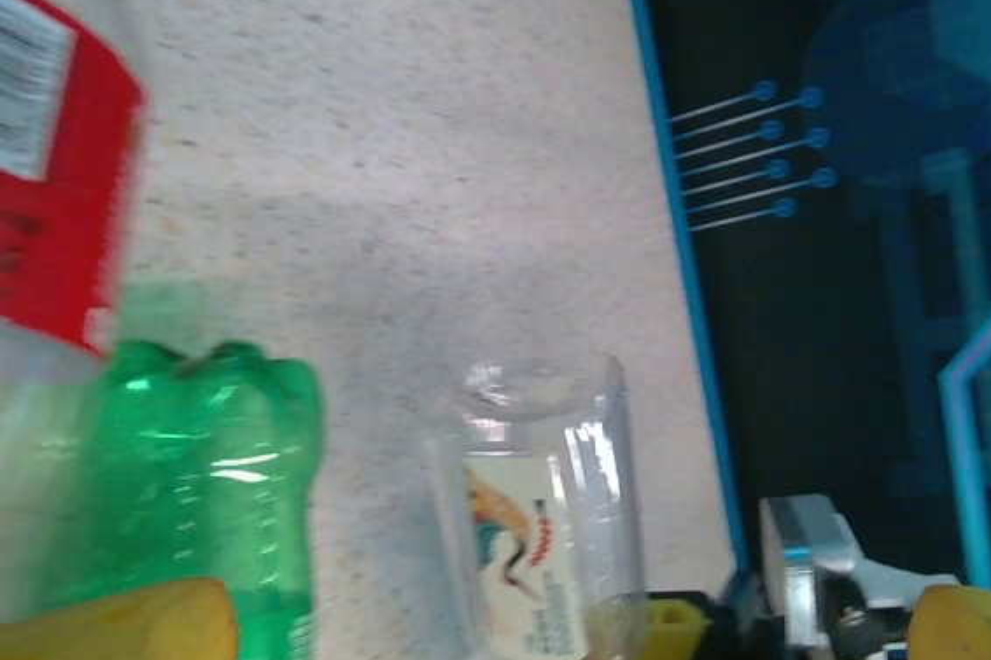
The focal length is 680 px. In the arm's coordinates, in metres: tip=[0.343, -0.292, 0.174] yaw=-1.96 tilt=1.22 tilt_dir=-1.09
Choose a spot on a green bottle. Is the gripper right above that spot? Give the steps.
Green bottle: at (195, 531)
Where the gripper would land: (15, 604)
Error right in the image ≈ 0.012 m
Error up in the image ≈ 0.017 m
Image right, in the arm's axes = (cos(yaw), sin(yaw)) = (cos(-1.96), sin(-1.96)) = (-0.379, -0.925)
Image up, in the arm's axes = (-sin(yaw), cos(yaw)) = (0.925, -0.379)
Move = error right · image right + error up · image up = 0.012 · (-0.379, -0.925) + 0.017 · (0.925, -0.379) = (0.011, -0.018) m
New position = tip + move = (0.343, -0.292) + (0.011, -0.018) = (0.354, -0.310) m
Length of the move = √(0.011² + (-0.018)²) = 0.021 m
Lined up (within 0.02 m)? 0.021 ≥ 0.02, so no
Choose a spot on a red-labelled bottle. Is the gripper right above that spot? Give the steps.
Red-labelled bottle: at (53, 181)
Where the gripper would land: (15, 604)
Error right in the image ≈ -0.041 m, after correcting for the viewing angle (in raw pixels, the point is right of the landing spot)
Error up in the image ≈ 0.076 m
Image right, in the arm's axes = (cos(yaw), sin(yaw)) = (cos(-1.96), sin(-1.96)) = (-0.379, -0.925)
Image up, in the arm's axes = (-sin(yaw), cos(yaw)) = (0.925, -0.379)
Move = error right · image right + error up · image up = -0.041 · (-0.379, -0.925) + 0.076 · (0.925, -0.379) = (0.086, 0.009) m
New position = tip + move = (0.343, -0.292) + (0.086, 0.009) = (0.429, -0.283) m
Length of the move = √(0.086² + 0.009²) = 0.086 m
Lined up (within 0.02 m)? 0.086 ≥ 0.02, so no
